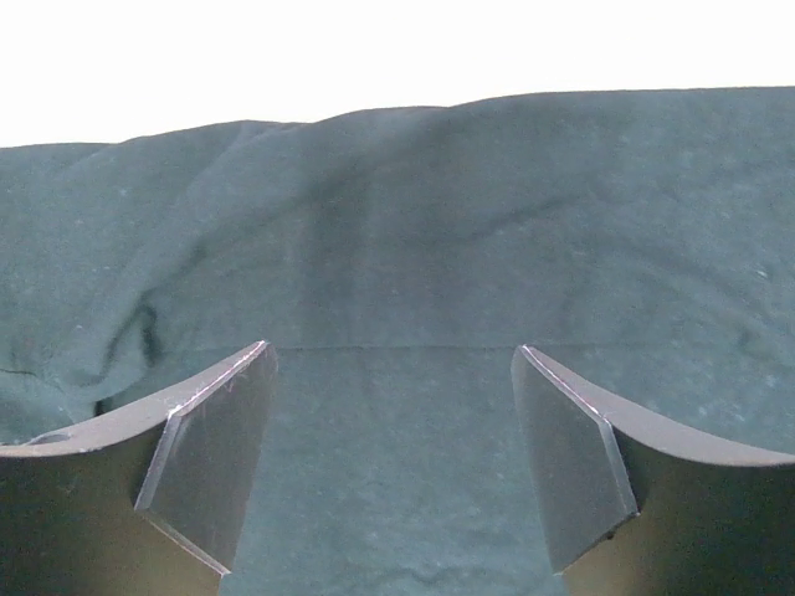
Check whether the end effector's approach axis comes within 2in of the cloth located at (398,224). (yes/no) yes
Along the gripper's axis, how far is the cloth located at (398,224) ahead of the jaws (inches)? 3.8in
